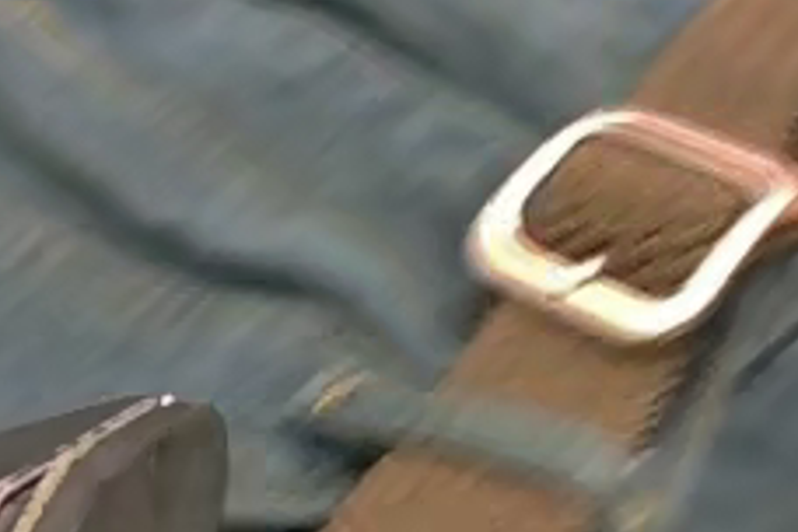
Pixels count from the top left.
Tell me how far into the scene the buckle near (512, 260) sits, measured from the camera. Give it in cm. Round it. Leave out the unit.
24
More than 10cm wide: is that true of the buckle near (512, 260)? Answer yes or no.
no
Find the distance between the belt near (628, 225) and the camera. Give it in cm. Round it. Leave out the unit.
25
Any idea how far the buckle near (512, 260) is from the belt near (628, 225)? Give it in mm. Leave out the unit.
23
